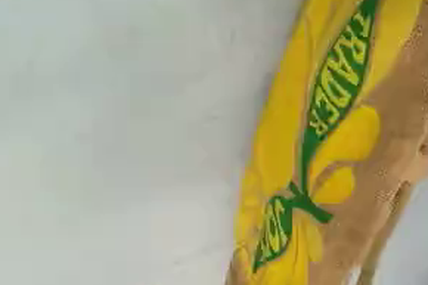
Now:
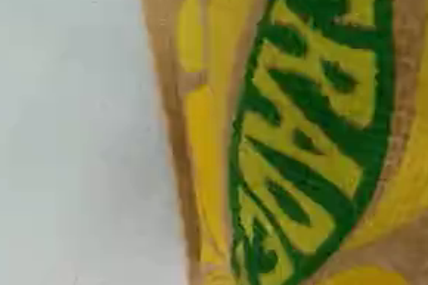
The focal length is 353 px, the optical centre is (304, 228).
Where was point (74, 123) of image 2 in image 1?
[172, 30]
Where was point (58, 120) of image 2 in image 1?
[161, 23]
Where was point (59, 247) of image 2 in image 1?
[109, 112]
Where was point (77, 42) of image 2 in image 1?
out of view
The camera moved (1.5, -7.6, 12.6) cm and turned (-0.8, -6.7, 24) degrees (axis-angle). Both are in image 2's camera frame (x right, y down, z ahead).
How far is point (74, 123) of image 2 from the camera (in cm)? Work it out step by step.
Same point in image 1: (172, 30)
Lens distortion: small
Corrected for the turn = (172, 30) rotated by (0.8, 6.7, -24) degrees = (149, 93)
Disparity in x = 149 − 74 = 75 px
Pixels from centre = 149 − 304 = -155 px
Depth = (focal length × move right − pixels from centre × move ahead) ÷ disparity = (353 × 1.5 − (-155) × 12.6) ÷ 75 = (529.5 − (-1953)) ÷ 75 = 2482.5 ÷ 75 = 33.1 cm
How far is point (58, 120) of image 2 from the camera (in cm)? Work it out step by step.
Same point in image 1: (161, 23)
Lens distortion: small
Corrected for the turn = (161, 23) rotated by (0.8, 6.7, -24) degrees = (138, 92)
Disparity in x = 138 − 58 = 80 px
Pixels from centre = 138 − 304 = -166 px
Depth = (focal length × move right − pixels from centre × move ahead) ÷ disparity = (353 × 1.5 − (-166) × 12.6) ÷ 80 = (529.5 − (-2091.6)) ÷ 80 = 2621.1 ÷ 80 = 32.8 cm
